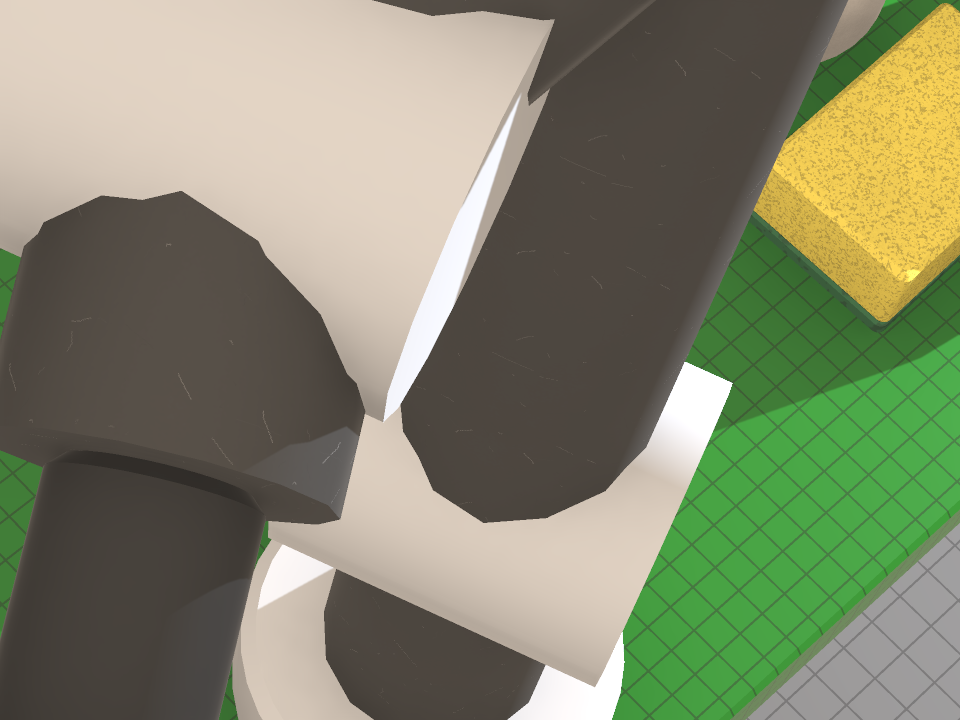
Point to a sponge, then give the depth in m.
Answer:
(877, 179), 1.044 m

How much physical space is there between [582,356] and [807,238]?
32.8 cm

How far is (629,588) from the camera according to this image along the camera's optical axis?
80.7 centimetres

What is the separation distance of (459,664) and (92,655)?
33.5cm

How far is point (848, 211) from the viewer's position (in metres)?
1.036

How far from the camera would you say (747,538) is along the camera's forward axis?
1018 millimetres

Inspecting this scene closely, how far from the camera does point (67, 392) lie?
0.556 meters

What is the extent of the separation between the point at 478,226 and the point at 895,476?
45.5 centimetres

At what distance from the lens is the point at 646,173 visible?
0.672m

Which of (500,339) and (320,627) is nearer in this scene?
(500,339)

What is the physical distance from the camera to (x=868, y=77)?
3.483 feet

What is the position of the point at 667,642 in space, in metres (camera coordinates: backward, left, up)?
(-0.998, -0.057, -0.085)

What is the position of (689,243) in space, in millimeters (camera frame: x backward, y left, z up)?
(-700, -44, 25)

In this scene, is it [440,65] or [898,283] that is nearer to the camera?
[440,65]

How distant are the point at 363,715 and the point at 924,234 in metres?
0.245

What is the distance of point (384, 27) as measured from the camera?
1.830ft

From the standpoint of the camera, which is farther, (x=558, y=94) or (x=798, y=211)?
(x=798, y=211)

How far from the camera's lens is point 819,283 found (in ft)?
3.490
